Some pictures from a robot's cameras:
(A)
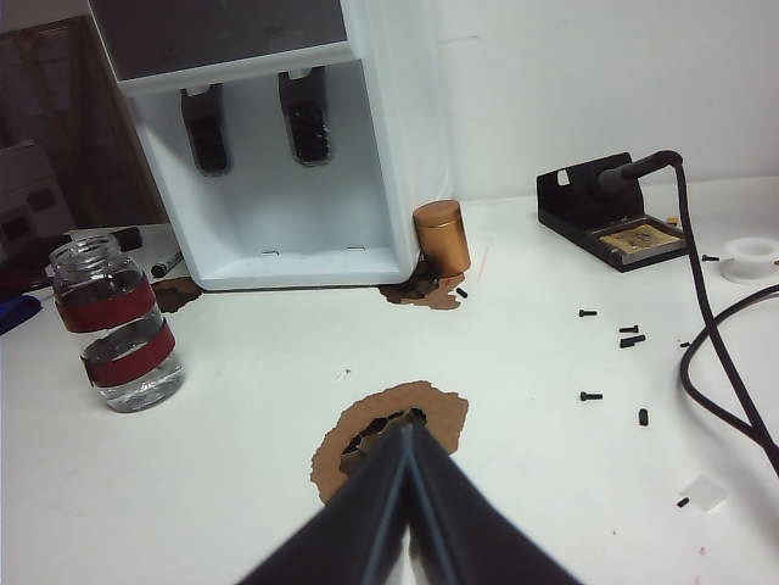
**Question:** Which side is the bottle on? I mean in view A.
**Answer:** left

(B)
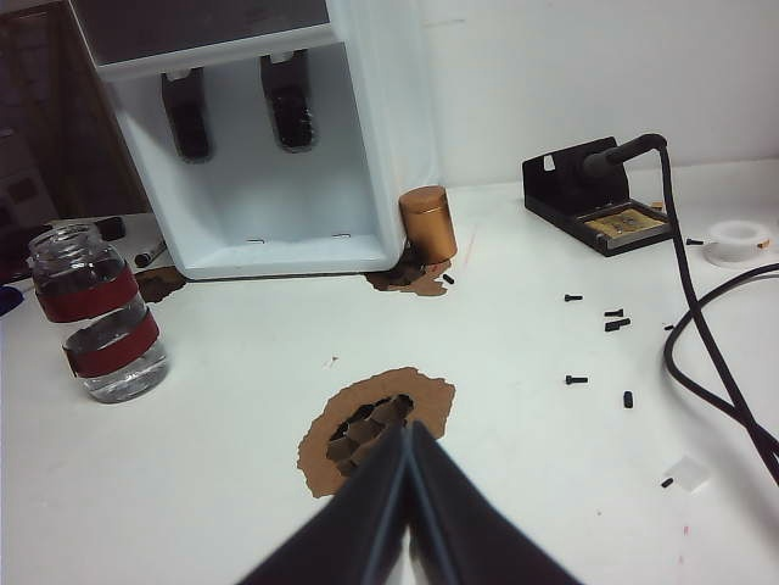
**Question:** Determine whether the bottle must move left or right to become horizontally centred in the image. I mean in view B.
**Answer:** right

